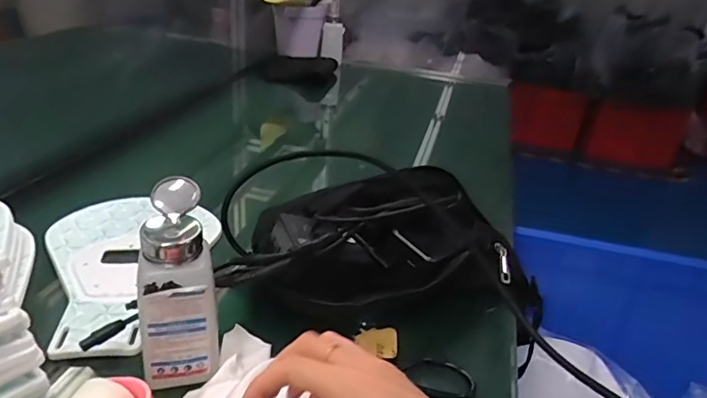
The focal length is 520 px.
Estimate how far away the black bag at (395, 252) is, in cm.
52.2
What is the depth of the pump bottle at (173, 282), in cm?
38.8
